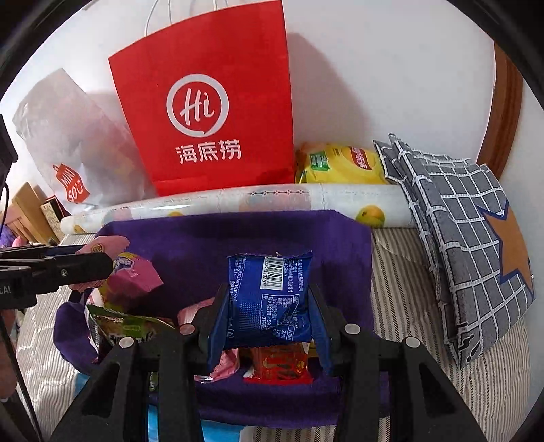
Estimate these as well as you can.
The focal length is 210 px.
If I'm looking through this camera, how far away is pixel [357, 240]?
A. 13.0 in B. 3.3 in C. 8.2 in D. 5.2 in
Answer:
C
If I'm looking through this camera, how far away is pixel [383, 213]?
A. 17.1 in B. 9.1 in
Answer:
B
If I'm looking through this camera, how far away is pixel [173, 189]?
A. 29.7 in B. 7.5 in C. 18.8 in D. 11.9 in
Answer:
D
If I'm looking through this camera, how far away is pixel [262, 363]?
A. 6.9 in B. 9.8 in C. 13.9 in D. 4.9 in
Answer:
D
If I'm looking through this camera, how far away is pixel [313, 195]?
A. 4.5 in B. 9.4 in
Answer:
B
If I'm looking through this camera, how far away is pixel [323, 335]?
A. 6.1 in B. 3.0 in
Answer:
B
